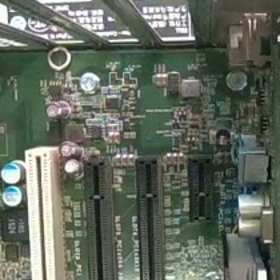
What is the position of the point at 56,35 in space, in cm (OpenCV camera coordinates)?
(-2.8, -3.6, 19.0)

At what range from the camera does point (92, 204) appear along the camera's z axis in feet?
0.71

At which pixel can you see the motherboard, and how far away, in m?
[127, 105], 0.212 m

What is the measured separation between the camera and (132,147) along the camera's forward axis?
213mm

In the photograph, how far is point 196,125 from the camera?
0.21m

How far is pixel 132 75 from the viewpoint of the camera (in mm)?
211

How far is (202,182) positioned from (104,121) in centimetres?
4.6

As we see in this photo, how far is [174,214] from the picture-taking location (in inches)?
8.39

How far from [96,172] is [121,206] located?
1.7cm

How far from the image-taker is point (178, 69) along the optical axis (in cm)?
20.9

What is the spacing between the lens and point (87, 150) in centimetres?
21.5

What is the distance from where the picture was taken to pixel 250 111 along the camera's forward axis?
206 mm

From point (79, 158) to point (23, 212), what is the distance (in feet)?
0.10

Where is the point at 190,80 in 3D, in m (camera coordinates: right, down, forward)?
(0.020, -0.023, 0.208)

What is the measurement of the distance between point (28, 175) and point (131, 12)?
0.10m
